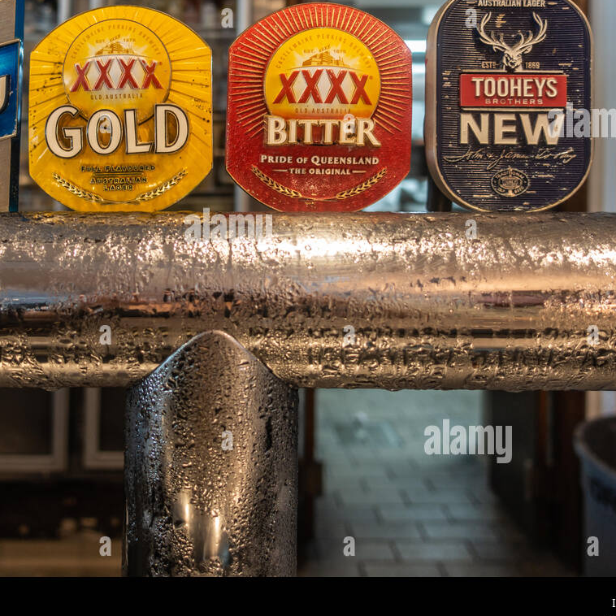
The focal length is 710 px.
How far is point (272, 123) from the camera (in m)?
0.408
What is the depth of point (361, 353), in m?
0.339
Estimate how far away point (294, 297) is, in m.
0.333
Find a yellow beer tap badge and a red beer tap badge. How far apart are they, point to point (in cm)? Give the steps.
Yellow beer tap badge: pixel (121, 111), depth ≈ 40.9 cm
Red beer tap badge: pixel (318, 108), depth ≈ 40.3 cm
Difference in the image plane ≈ 11.2 cm
Depth difference = 40.9 − 40.3 = 0.6 cm
Total distance = √(difference in the image plane² + depth difference²) = √(11.2² + 0.6²) = 11.2 cm
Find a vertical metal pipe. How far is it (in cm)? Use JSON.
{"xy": [210, 466], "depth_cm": 32.9}
